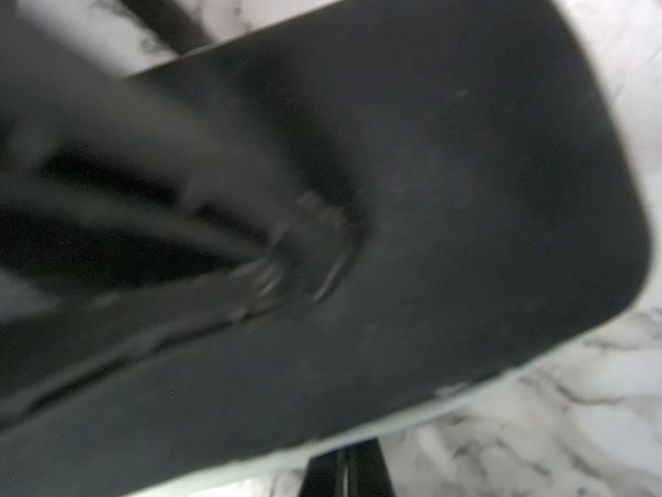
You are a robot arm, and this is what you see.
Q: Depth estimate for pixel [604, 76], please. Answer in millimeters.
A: approx. 107mm
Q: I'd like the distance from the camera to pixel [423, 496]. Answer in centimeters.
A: approx. 9.9cm
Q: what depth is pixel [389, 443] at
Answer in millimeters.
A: approx. 101mm
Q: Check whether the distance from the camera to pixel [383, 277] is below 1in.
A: no
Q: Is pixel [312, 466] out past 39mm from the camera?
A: yes
